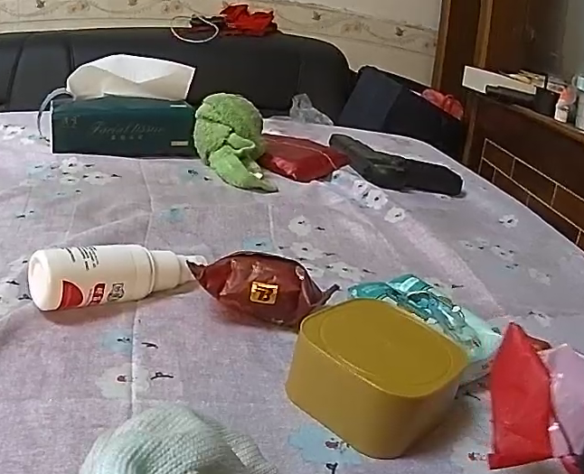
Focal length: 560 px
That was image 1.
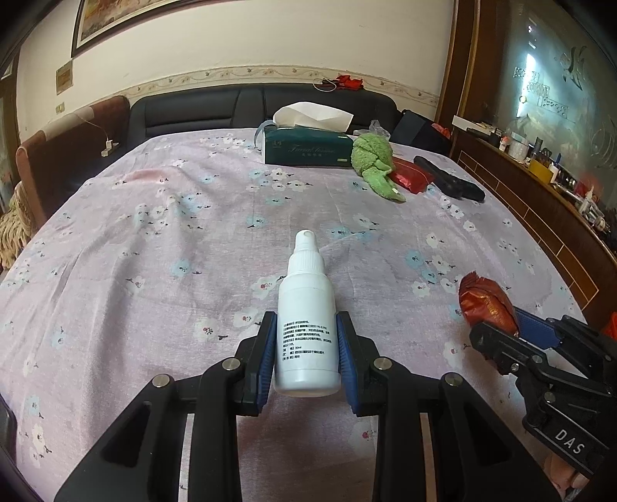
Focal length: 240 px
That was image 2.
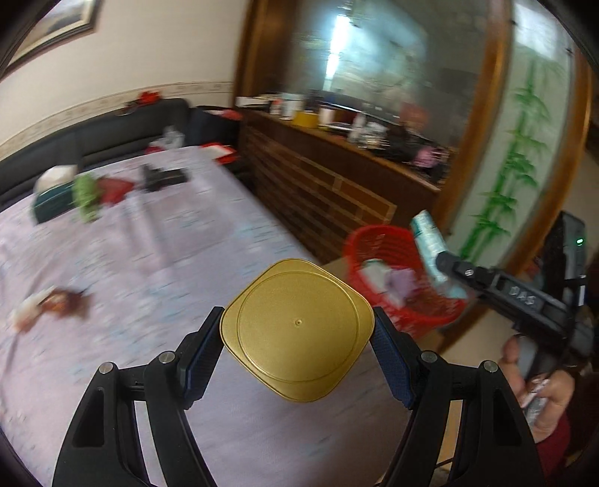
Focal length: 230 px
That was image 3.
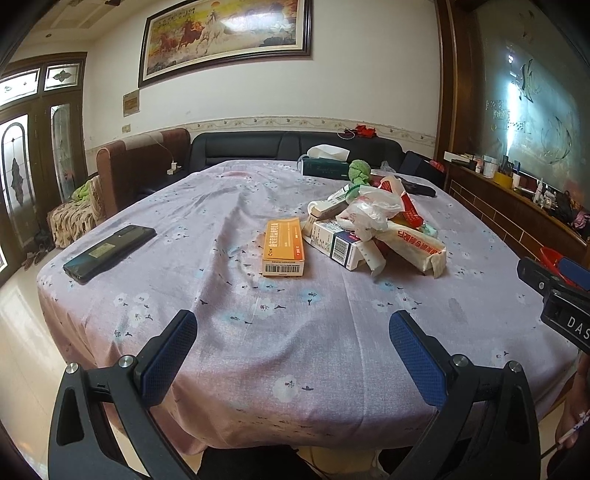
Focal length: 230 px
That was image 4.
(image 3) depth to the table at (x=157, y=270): 27.6 cm.
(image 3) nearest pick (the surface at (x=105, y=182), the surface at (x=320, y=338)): The surface at (x=320, y=338).
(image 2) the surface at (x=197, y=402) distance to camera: 5.8 cm.
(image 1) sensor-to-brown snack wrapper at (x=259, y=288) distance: 26.8 cm.
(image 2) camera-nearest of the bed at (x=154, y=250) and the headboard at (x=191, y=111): The bed.
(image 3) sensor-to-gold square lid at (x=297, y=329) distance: 9.6 cm.
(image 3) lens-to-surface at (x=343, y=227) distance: 79.1 cm.
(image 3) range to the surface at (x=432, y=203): 53.0 cm.
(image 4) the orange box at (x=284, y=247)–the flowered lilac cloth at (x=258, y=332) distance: 11.3 cm.
